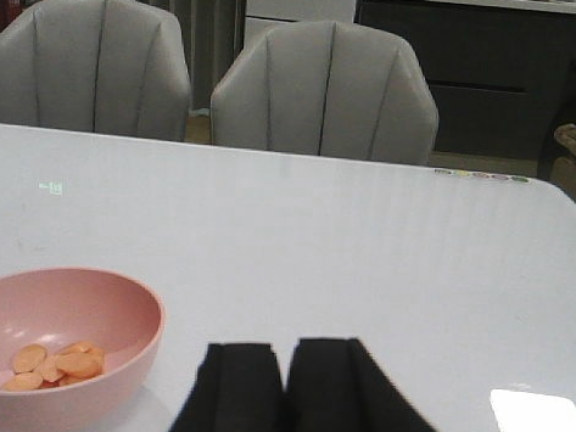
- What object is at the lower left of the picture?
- A pink bowl
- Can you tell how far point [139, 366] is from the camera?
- 335 mm
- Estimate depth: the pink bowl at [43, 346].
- 403 mm
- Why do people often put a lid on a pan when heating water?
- A lid keeps the heat in, so the water boils sooner.
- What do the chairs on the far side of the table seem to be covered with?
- They seem to be covered in grey leather or a similar smooth upholstery.
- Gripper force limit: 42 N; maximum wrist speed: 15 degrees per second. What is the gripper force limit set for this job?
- 42 N
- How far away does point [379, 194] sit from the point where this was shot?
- 796 mm
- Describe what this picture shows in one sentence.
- A pink bowl holding some orange-brown pieces sits on a white table, with grey padded chairs behind it and dark gripper fingers at the bottom edge.
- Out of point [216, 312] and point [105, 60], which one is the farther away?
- point [105, 60]
